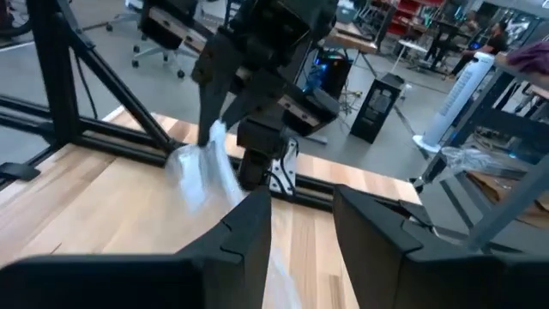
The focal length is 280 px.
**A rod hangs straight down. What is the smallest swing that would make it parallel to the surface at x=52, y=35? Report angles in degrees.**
0°.

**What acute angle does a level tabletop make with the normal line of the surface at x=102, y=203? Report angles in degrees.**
90°.

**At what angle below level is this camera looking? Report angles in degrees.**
34°.

